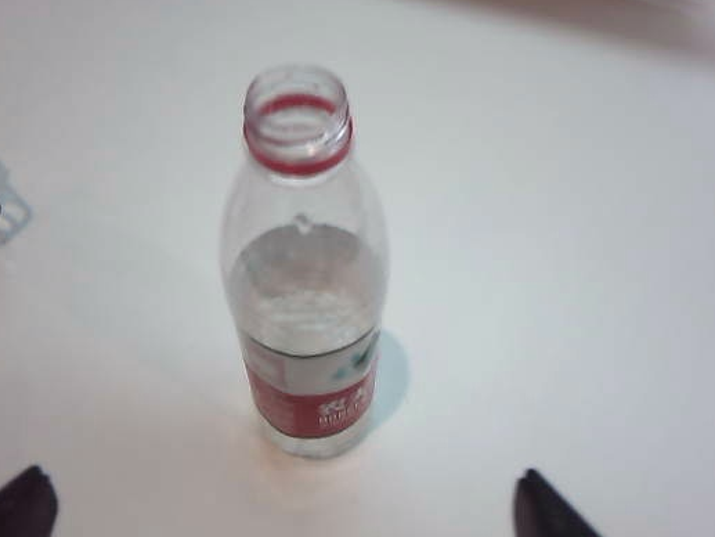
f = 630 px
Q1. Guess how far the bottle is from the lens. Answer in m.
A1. 0.221 metres.

